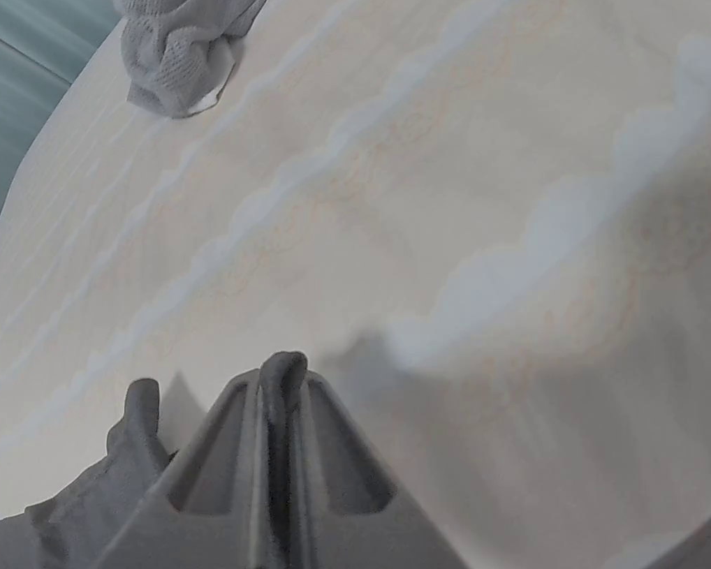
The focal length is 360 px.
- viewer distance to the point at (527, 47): 0.097 metres.
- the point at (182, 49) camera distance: 0.159 metres.
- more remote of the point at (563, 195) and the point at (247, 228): The point at (247, 228).
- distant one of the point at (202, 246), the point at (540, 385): The point at (202, 246).
